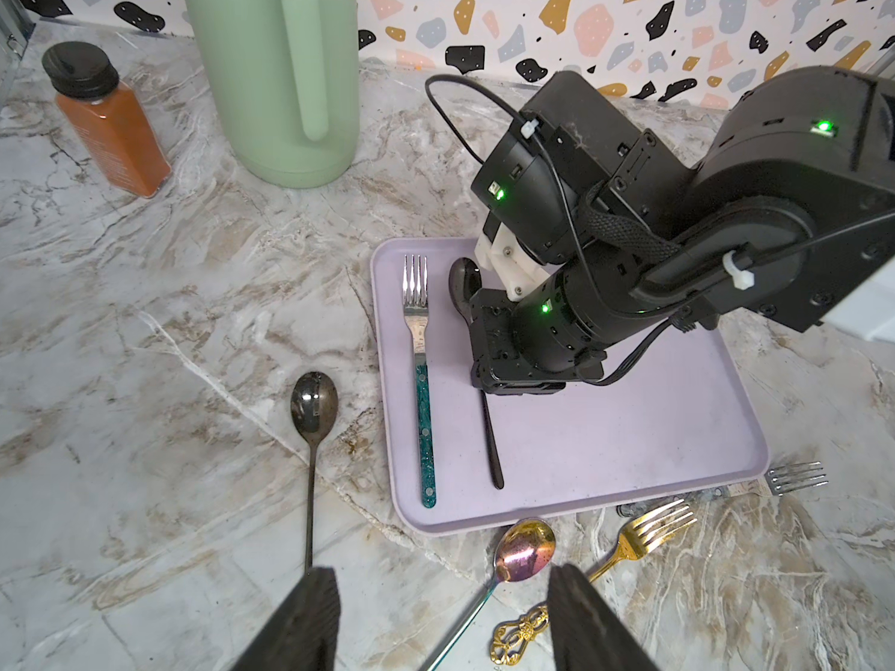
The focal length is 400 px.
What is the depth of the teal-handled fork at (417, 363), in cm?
35.2
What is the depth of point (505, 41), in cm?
52.5
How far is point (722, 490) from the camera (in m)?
0.378
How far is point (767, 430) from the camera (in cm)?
42.5
